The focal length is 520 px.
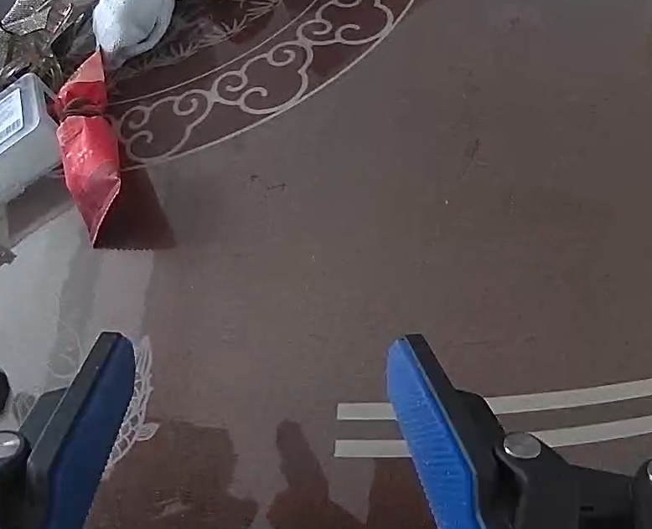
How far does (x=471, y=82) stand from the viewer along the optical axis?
22.8cm

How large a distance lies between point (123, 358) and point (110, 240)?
0.137 meters

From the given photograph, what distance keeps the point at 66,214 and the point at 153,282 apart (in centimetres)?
7.5

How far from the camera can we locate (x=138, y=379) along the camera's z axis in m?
0.201

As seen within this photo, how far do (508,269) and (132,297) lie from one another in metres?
0.159

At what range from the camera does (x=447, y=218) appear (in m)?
0.203

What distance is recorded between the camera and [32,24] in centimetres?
25.7

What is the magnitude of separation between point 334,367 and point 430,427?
0.304ft

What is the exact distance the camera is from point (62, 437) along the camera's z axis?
0.079 metres

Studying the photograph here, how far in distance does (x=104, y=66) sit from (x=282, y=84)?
113 mm

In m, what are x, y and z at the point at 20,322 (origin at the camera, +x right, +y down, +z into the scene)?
(-0.151, 0.033, 0.226)

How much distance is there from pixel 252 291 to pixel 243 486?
7.8 centimetres

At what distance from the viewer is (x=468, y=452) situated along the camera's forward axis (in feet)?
0.276

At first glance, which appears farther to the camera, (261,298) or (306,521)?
(261,298)

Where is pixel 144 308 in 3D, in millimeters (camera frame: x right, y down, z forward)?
(-78, 20, 215)

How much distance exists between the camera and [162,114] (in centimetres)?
26.2

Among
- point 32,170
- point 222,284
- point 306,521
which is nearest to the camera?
point 306,521

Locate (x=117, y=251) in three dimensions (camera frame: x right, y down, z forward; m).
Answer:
(-0.098, -0.005, 0.230)

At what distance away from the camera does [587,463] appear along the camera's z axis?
0.155 m

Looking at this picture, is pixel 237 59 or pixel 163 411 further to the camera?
pixel 237 59

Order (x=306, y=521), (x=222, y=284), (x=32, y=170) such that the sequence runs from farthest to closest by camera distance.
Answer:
(x=32, y=170), (x=222, y=284), (x=306, y=521)

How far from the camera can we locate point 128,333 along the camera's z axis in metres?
0.211

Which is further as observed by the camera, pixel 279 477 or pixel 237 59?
pixel 237 59
